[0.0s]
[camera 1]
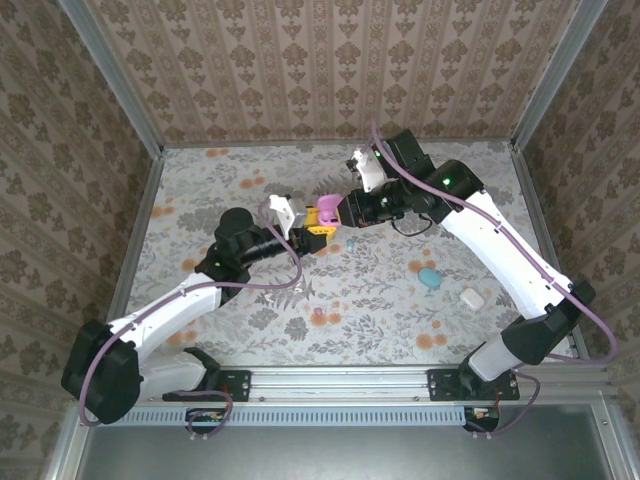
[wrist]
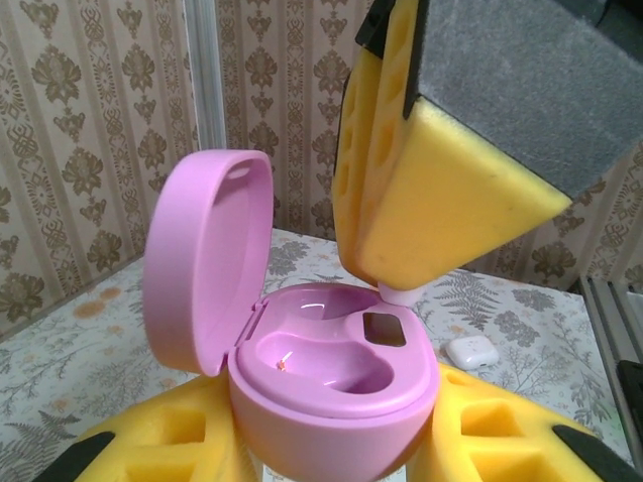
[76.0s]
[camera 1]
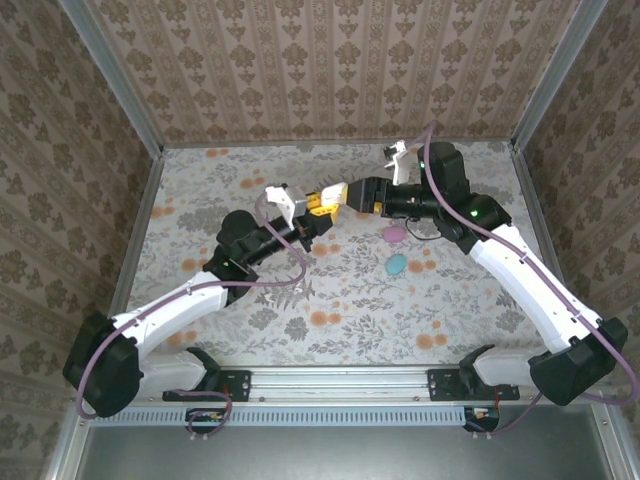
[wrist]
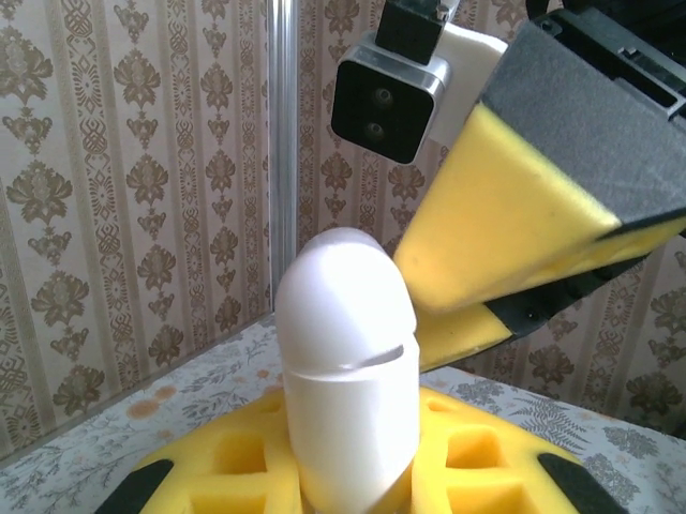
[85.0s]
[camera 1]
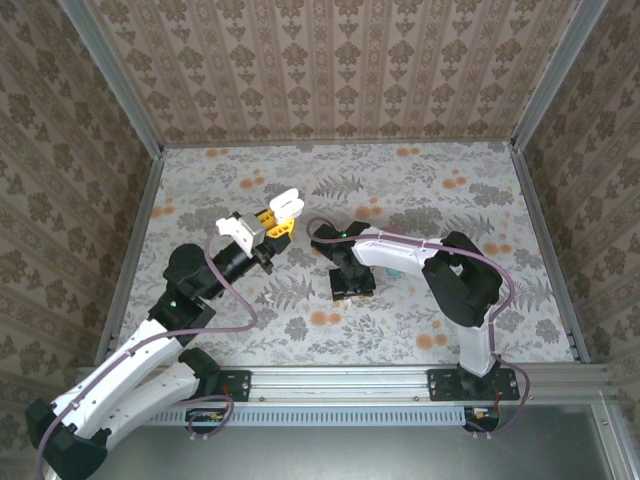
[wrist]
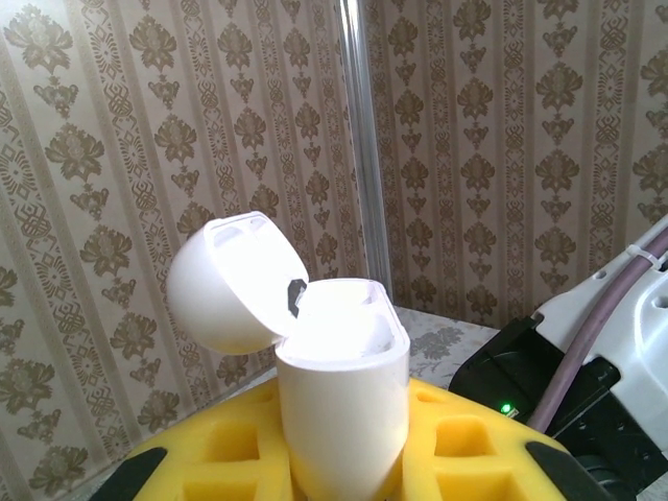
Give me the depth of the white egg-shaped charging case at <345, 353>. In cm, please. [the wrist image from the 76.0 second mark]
around 6.0cm

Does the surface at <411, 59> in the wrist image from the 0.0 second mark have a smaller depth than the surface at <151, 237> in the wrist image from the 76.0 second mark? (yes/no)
yes

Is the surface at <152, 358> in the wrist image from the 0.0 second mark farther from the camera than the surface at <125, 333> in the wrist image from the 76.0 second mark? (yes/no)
no

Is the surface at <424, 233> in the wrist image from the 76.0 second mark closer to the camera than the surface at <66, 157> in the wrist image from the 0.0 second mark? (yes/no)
yes

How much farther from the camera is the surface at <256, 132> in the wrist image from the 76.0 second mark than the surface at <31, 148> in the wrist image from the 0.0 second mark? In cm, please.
25.9cm

